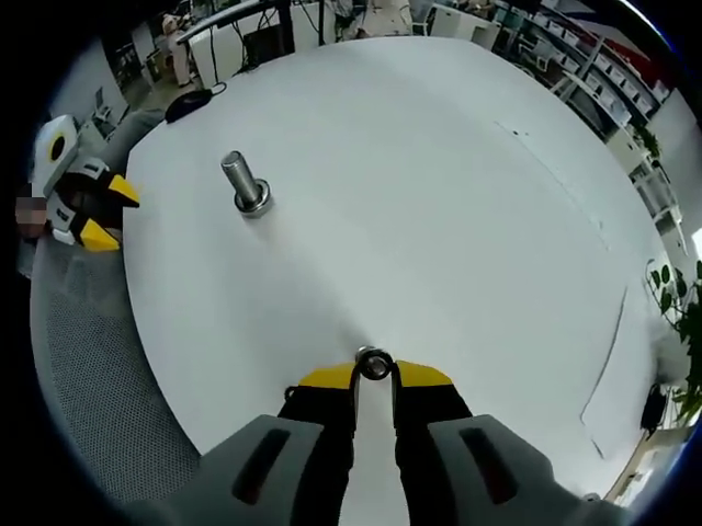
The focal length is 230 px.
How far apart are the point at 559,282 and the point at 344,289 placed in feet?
0.781

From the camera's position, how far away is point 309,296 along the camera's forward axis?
0.177 meters

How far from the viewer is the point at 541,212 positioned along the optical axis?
0.225 metres

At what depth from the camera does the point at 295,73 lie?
0.311 m

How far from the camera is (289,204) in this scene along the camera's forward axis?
0.675ft

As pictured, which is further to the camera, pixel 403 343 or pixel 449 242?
pixel 449 242

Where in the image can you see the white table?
(438,196)

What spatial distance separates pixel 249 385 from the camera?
14.9 centimetres

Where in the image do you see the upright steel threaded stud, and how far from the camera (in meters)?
[244,181], 0.163 meters

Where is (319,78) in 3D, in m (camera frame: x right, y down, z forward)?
(-0.078, -0.318, 0.302)

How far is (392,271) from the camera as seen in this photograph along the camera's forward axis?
18.8 centimetres

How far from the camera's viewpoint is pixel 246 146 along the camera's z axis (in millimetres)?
235

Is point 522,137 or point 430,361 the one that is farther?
point 522,137

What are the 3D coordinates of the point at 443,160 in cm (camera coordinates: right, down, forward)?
(9.0, -11.6, 23.7)

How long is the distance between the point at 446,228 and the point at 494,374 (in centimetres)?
14.1

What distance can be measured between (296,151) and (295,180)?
44mm

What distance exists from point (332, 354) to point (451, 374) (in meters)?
0.096

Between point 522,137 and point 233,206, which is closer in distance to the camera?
point 233,206

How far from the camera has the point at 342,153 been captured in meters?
0.231

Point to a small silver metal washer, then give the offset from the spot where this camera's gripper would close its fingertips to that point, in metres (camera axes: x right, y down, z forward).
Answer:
(374, 364), offset (-0.006, 0.003, -0.005)
